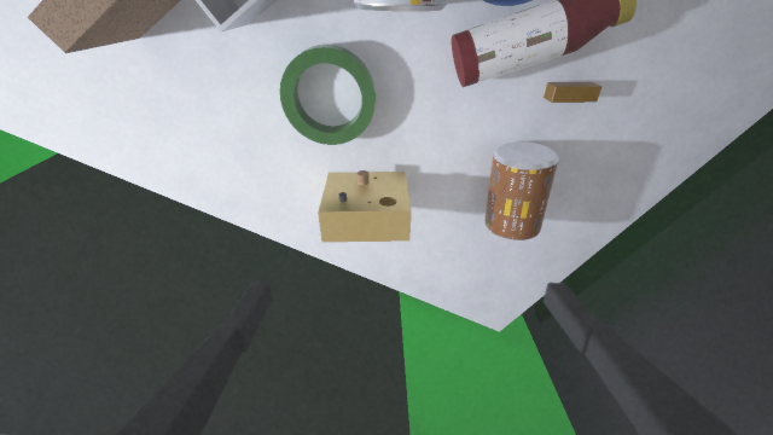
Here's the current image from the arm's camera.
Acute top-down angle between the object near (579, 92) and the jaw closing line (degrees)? 0 degrees
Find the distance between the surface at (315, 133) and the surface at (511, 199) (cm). 24.8 cm
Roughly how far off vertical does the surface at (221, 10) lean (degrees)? 0 degrees
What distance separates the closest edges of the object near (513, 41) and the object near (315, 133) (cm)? 9.3 cm
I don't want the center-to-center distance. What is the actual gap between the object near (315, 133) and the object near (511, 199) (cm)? 15.5 cm
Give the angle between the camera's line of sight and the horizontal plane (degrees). 56 degrees
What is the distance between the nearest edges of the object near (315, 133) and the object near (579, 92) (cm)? 20.2 cm
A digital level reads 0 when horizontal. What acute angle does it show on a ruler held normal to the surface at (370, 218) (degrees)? 88 degrees
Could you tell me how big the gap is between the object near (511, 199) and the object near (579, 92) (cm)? 5.3 cm
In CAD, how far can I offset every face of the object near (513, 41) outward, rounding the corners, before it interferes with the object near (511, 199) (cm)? 8.8 cm
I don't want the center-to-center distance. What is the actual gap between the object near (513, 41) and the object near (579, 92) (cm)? 3.3 cm
